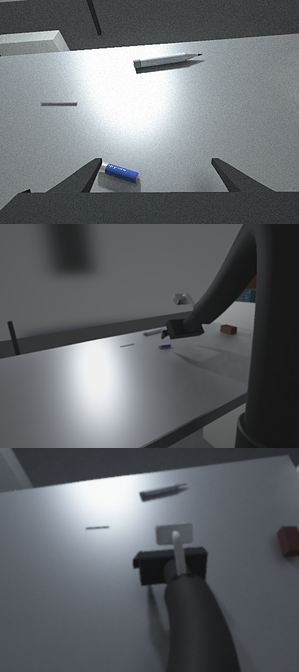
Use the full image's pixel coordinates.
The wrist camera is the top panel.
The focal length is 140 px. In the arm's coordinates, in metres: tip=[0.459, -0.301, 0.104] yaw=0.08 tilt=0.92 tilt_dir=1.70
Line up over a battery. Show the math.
Battery: at (119, 172)
Spot straight below the gripper: (157, 169)
Offset right in the picture ~ -0.039 m
Offset up in the picture ~ -0.005 m
Picture right, in the arm's axes = (cos(yaw), sin(yaw)) = (cos(0.08), sin(0.08)) = (0.997, 0.080)
Picture up, in the arm's axes = (-sin(yaw), cos(yaw)) = (-0.080, 0.997)
Move = offset right * picture right + offset up * picture up = -0.039 * (0.997, 0.080) + (-0.005) * (-0.080, 0.997) = (-0.038, -0.008) m
Goal = tip + move = (0.459, -0.301) + (-0.038, -0.008) = (0.421, -0.309) m
Distance to move = sqrt((-0.038)**2 + (-0.008)**2) = 0.039 m
Lined up to begin with (within 0.02 m)? 0.039 >= 0.02, so no
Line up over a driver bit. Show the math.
Driver bit: at (58, 102)
Spot straight below the gripper: (157, 169)
Offset right in the picture ~ -0.144 m
Offset up in the picture ~ 0.098 m
Picture right, in the arm's axes = (cos(yaw), sin(yaw)) = (cos(0.08), sin(0.08)) = (0.997, 0.080)
Picture up, in the arm's axes = (-sin(yaw), cos(yaw)) = (-0.080, 0.997)
Move = offset right * picture right + offset up * picture up = -0.144 * (0.997, 0.080) + 0.098 * (-0.080, 0.997) = (-0.151, 0.086) m
Goal = tip + move = (0.459, -0.301) + (-0.151, 0.086) = (0.308, -0.215) m
Distance to move = sqrt((-0.151)**2 + 0.086**2) = 0.174 m
Lined up to begin with (within 0.02 m)? 0.174 >= 0.02, so no
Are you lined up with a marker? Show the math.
Marker: at (163, 59)
Spot straight below the gripper: (157, 169)
Offset right in the picture ~ 0.018 m
Offset up in the picture ~ 0.180 m
Picture right, in the arm's axes = (cos(yaw), sin(yaw)) = (cos(0.08), sin(0.08)) = (0.997, 0.080)
Picture up, in the arm's axes = (-sin(yaw), cos(yaw)) = (-0.080, 0.997)
Move = offset right * picture right + offset up * picture up = 0.018 * (0.997, 0.080) + 0.180 * (-0.080, 0.997) = (0.004, 0.181) m
Goal = tip + move = (0.459, -0.301) + (0.004, 0.181) = (0.463, -0.120) m
Distance to move = sqrt(0.004**2 + 0.181**2) = 0.181 m
Lined up (within 0.02 m)? 0.181 >= 0.02, so no
